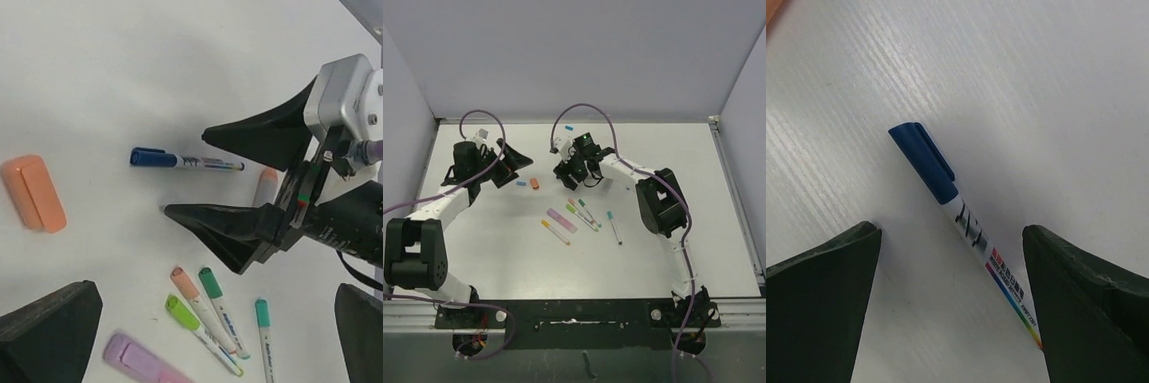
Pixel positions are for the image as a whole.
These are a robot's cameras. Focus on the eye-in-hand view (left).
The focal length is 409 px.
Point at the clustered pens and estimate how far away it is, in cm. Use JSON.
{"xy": [222, 316], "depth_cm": 40.2}
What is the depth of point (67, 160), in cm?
26.2
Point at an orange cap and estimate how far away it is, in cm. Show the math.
Position in the image: (36, 194)
Edges: (16, 157), (52, 232)
Span in the image = √((52 − 16)² + (232 − 157)²) = 83 px
Physical span ≈ 4.6 cm
Depth = focal length × physical span ÷ span in the image = 409 × 4.6 ÷ 83 = 22.7 cm
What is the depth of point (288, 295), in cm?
51.8
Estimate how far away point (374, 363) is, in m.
0.11
